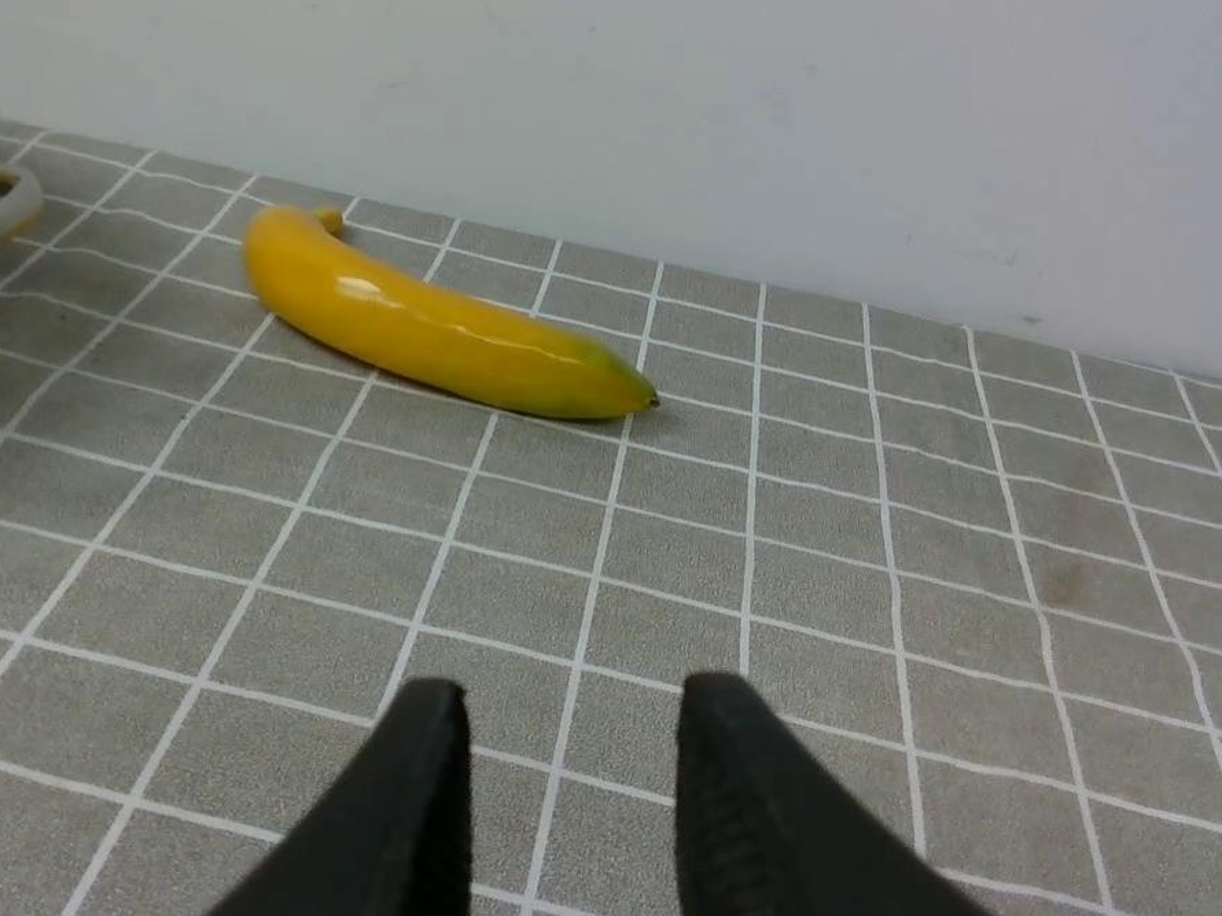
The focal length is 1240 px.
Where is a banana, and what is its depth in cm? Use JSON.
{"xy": [457, 344], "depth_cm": 46.0}
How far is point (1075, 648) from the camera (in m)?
0.40
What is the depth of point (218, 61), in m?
0.59
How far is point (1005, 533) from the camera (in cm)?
45.5
